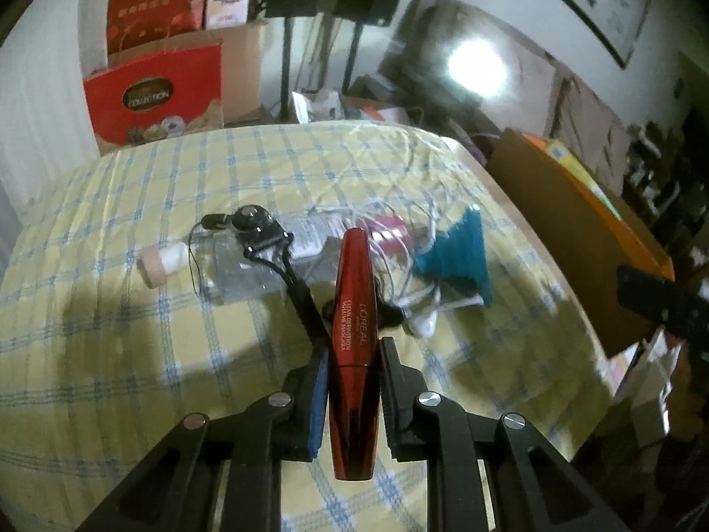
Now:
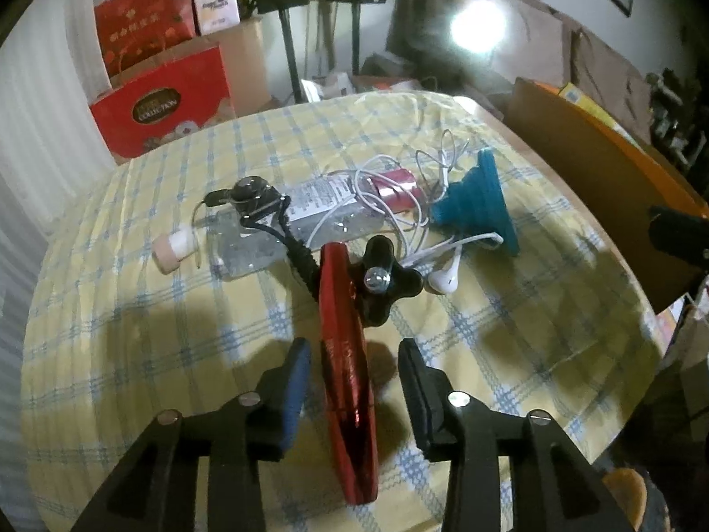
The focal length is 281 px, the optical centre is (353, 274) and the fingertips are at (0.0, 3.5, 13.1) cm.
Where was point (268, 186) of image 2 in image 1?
[270, 218]
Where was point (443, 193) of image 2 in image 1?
[430, 245]
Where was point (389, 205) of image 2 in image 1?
[380, 247]
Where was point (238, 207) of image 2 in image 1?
[240, 236]
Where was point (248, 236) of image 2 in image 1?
[248, 268]
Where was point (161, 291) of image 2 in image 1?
[146, 306]
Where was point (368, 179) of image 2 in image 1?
[363, 220]
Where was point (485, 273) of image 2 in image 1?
[459, 320]
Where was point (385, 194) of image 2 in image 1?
[377, 238]
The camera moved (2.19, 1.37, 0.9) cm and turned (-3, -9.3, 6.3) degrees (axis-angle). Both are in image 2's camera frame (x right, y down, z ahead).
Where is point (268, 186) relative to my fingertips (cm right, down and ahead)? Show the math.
Same point in image 1: (270, 218)
Lens distortion: small
With the camera's turn undone = (270, 218) rotated by (3, 9.3, -6.3) degrees = (311, 212)
Shift in x = 311 - 268 = 43 px
Pixels from centre = 311 - 353 = -42 px
Depth = (focal length · move right - pixels from centre · move ahead) / shift = (281 · 2.19 - (-42) · 0.9) / 43 = (615.39 - (-37.8)) / 43 = 653.19 / 43 = 15.2 cm
Right of the camera ≈ -4.9 cm
Down from the camera ≈ -5.1 cm
From the fingertips = (right, down, depth) - fingertips = (-4.9, -5.1, 15.2) - (0.0, 3.5, 13.1) = (-4.9, -8.6, 2.1) cm
Is that point where the fingertips would close? no
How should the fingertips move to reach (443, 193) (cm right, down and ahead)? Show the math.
Same point in image 1: (430, 245)
Lens distortion: too large to triangulate
Estimated depth ≈ 16.2 cm
Right of the camera ≈ 5.6 cm
Down from the camera ≈ -5.0 cm
From the fingertips = (right, down, depth) - fingertips = (5.6, -5.0, 16.2) - (0.0, 3.5, 13.1) = (5.6, -8.5, 3.1) cm
Is that point where the fingertips would close? no
